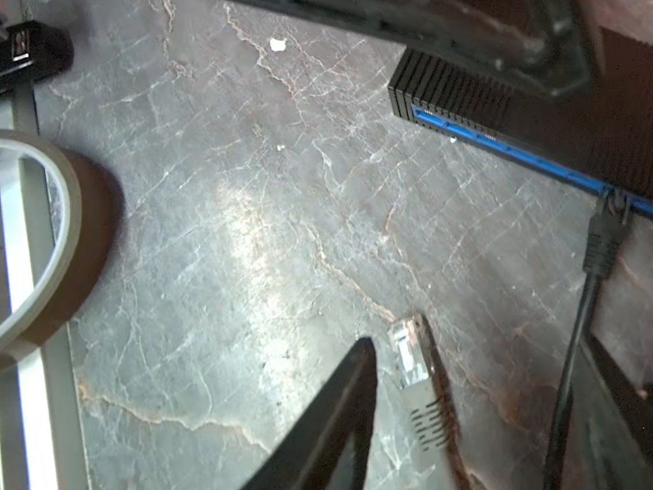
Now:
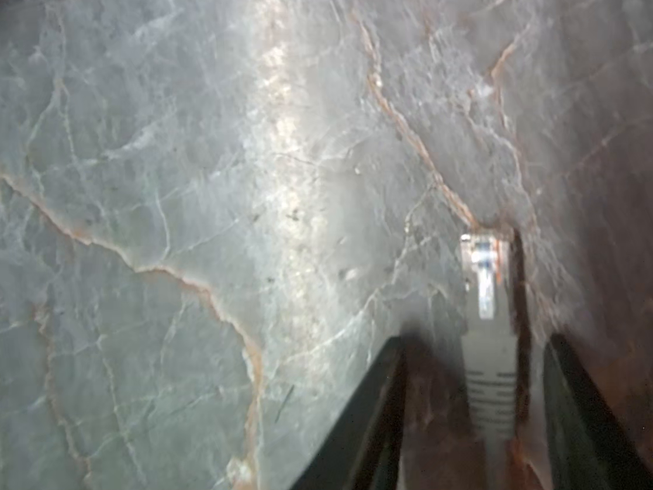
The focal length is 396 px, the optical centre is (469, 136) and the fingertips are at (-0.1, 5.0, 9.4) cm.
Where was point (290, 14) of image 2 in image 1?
[266, 236]
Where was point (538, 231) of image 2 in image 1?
[435, 310]
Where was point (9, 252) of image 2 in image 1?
[108, 448]
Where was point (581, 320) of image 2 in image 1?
[477, 358]
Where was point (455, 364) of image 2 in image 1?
[405, 416]
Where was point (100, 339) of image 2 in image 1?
[172, 489]
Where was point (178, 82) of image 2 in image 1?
[206, 298]
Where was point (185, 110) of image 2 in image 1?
[212, 313]
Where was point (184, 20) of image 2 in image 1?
[205, 260]
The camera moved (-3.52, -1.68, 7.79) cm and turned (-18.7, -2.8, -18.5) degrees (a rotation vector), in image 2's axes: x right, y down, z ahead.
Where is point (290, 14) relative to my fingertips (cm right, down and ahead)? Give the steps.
Same point in image 1: (266, 236)
Lens distortion: small, but non-square pixels can throw off triangulation
Estimated depth ≈ 9.8 cm
Right of the camera ≈ -4.4 cm
Down from the camera ≈ -2.8 cm
From the fingertips = (right, down, depth) - fingertips = (-4.4, -2.8, 9.8) - (-0.1, 5.0, 9.4) = (-4.3, -7.8, 0.4) cm
Is that point where the fingertips would close? no
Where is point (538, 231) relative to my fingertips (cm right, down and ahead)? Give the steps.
Same point in image 1: (435, 310)
Lens distortion: small
Without the rotation = (435, 310) rotated by (18.7, 2.8, 18.5) degrees = (427, 158)
Disparity in x = 427 - 538 = -111 px
Pixels from centre = 427 - 469 = -42 px
Depth = (focal length * move right - pixels from centre * move ahead) / disparity = (396 * (-3.52) - (-42) * 7.79) / (-111) = (-1393.92 - (-327.18)) / (-111) = -1066.74 / (-111) = 9.6 cm
Right of the camera ≈ 1.7 cm
Down from the camera ≈ 2.1 cm
From the fingertips = (right, down, depth) - fingertips = (1.7, 2.1, 9.6) - (-0.1, 5.0, 9.4) = (1.8, -2.9, 0.2) cm
Is that point where the fingertips would close? no
